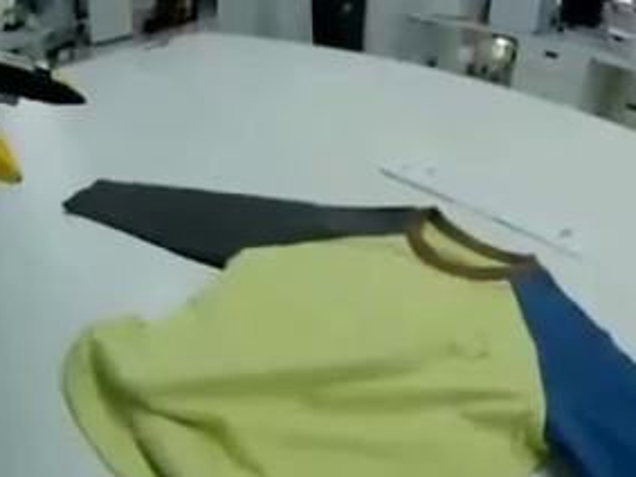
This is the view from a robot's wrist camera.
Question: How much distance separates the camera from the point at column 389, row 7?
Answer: The depth is 285.7 centimetres.

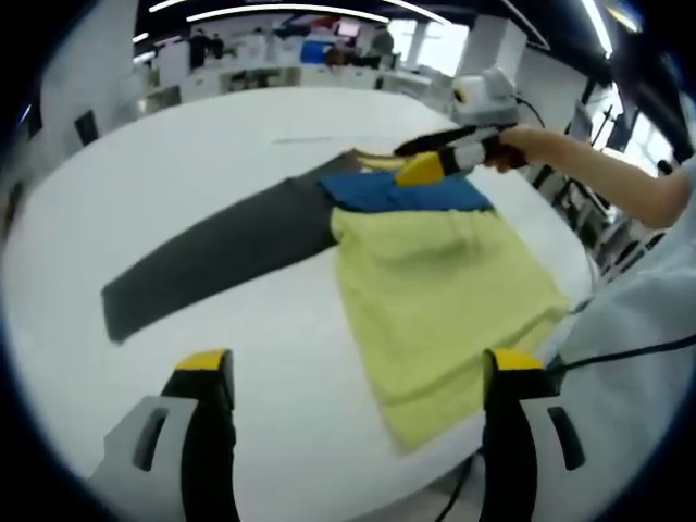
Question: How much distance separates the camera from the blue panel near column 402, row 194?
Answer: The depth is 35.1 centimetres.

